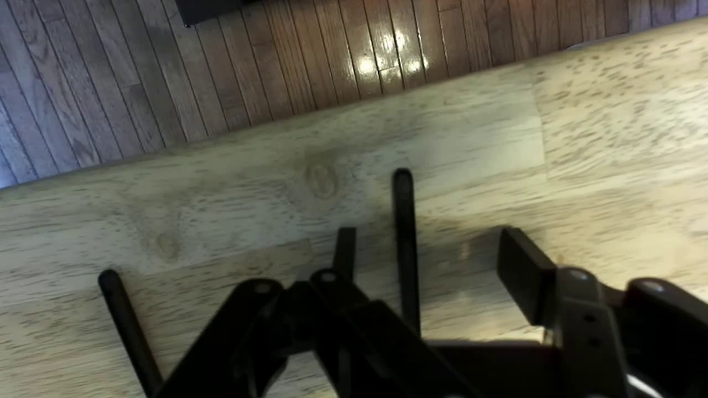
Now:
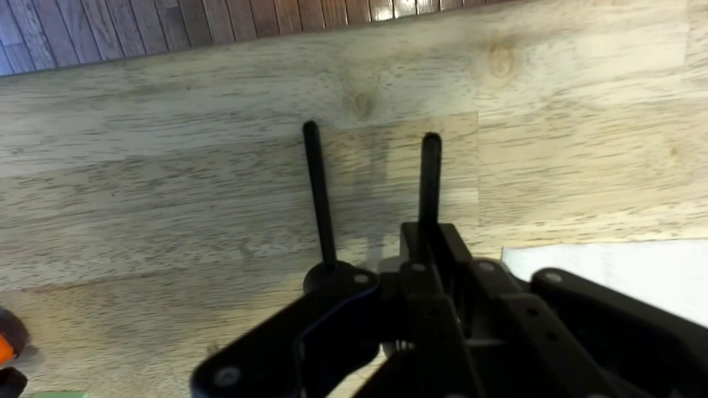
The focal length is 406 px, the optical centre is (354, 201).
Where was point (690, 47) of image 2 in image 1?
[547, 142]
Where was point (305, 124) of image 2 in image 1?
[101, 273]
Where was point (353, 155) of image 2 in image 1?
[170, 302]
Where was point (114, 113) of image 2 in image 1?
out of view
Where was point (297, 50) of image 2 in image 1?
[76, 192]
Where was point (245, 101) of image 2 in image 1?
[25, 256]
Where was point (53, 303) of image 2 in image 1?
out of view
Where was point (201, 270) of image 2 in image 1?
out of view
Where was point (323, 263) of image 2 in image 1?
out of view
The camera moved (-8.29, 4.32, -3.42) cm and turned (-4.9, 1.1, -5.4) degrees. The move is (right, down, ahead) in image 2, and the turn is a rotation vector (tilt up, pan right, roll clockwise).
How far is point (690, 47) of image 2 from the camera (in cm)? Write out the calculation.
In image 1: (547, 142)
Lens distortion: small
Corrected for the turn = (547, 142) rotated by (4.9, -1.1, 5.4) degrees = (547, 125)
Disparity in x = 547 − 690 = -143 px
Pixels from centre = 547 − 354 = 193 px
Depth = (focal length × move right − pixels from centre × move ahead) / disparity = (406 × (-8.29) − 193 × (-3.42)) / (-143) = (-3365.74 − (-660.06)) / (-143) = -2705.68 / (-143) = 18.9 cm
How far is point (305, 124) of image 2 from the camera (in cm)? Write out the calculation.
In image 1: (101, 273)
Lens distortion: small
Corrected for the turn = (101, 273) rotated by (4.9, -1.1, 5.4) degrees = (88, 214)
Disparity in x = 88 − 305 = -217 px
Pixels from centre = 88 − 354 = -266 px
Depth = (focal length × move right − pixels from centre × move ahead) / disparity = (406 × (-8.29) − (-266) × (-3.42)) / (-217) = (-3365.74 − 909.72) / (-217) = -4275.46 / (-217) = 19.7 cm
